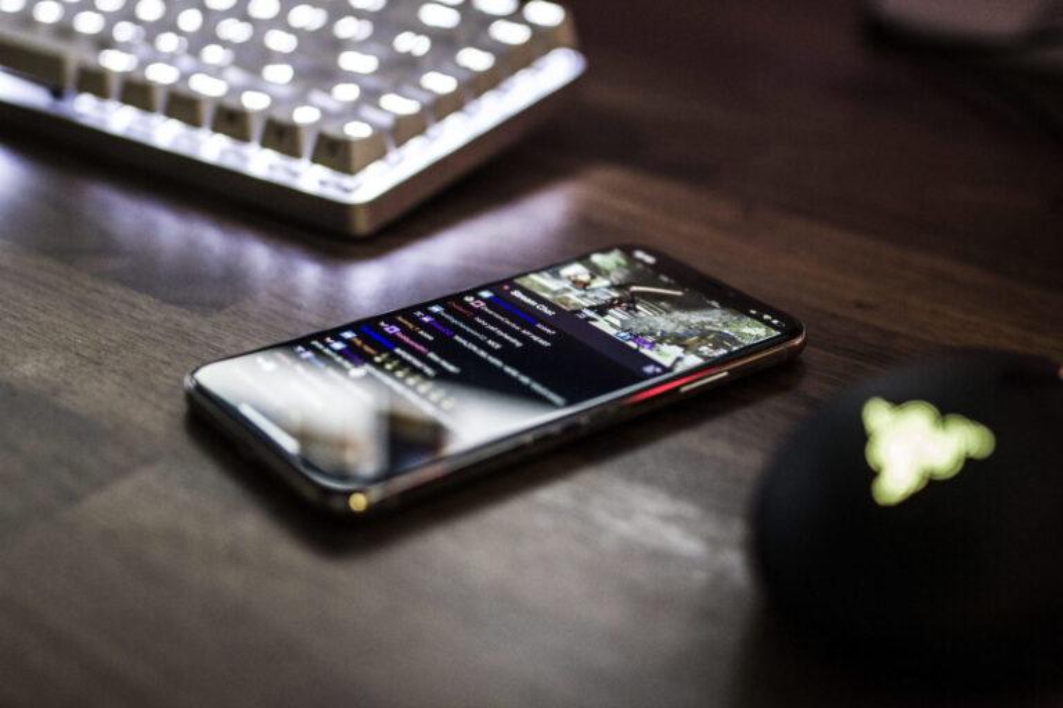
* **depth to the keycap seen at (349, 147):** 0.54 metres
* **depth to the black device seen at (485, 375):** 0.45 metres
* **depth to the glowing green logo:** 0.37 metres
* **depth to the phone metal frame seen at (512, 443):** 0.43 metres
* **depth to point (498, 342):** 0.47 metres
